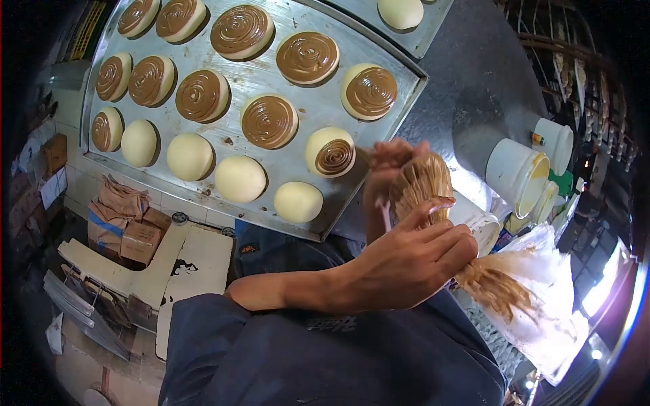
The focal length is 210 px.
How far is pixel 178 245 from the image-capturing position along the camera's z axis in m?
0.933

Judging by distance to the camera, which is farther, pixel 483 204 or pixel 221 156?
pixel 483 204

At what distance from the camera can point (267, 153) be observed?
1.240 feet

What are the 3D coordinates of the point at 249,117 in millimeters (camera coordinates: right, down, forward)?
(-123, -145, 290)

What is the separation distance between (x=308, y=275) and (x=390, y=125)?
0.329m

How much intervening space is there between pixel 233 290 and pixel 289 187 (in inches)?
8.07

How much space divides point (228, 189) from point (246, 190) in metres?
0.034

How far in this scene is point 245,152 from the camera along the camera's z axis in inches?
14.29

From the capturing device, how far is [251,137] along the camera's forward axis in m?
0.312

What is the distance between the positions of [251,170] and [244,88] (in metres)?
0.152

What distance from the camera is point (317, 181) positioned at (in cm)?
43.6

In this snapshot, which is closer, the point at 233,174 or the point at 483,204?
the point at 233,174

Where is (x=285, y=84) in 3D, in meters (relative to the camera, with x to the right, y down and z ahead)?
(-0.073, -0.216, 0.310)

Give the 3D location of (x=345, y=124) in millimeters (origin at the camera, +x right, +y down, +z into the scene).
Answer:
(35, -158, 367)

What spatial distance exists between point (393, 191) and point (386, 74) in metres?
0.222

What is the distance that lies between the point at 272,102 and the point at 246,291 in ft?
0.956

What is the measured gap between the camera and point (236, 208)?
1.384 feet

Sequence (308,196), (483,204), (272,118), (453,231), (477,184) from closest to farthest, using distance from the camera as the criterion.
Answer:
(453,231) < (272,118) < (308,196) < (477,184) < (483,204)

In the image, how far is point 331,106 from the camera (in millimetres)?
347

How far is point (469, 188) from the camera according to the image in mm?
542

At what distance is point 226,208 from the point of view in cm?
41.0

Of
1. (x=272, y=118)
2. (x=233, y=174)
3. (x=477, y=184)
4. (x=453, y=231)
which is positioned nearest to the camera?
(x=453, y=231)
